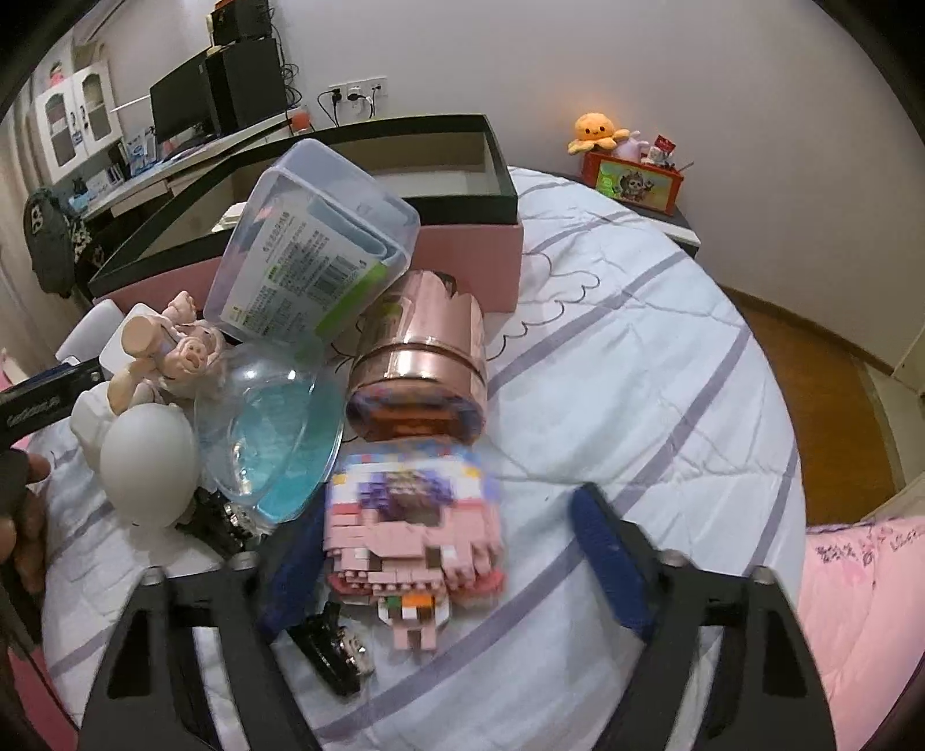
Query: Compared to 2 inches, is the copper cylinder wider?
Options: No | Yes
Result: No
